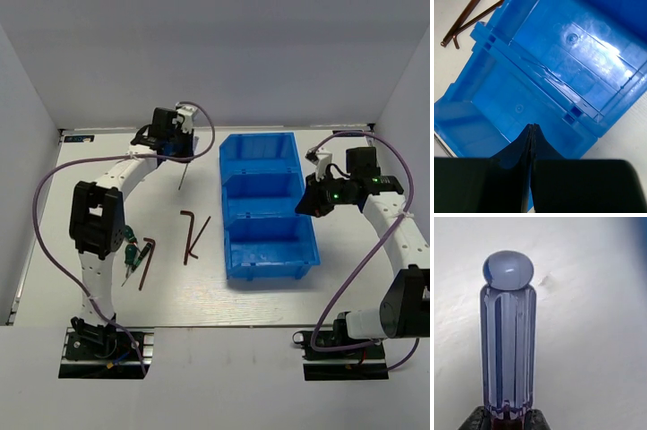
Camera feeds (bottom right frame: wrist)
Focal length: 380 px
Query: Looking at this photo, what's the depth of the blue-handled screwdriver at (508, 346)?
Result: Somewhere near 4.7 inches.
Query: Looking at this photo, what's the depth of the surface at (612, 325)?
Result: Somewhere near 9.6 inches.
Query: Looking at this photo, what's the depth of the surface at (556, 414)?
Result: Somewhere near 9.4 inches.
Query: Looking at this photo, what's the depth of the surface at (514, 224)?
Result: Somewhere near 9.4 inches.
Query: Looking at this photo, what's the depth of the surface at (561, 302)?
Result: Somewhere near 9.5 inches.
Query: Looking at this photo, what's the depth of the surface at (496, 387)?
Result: Somewhere near 5.0 inches.
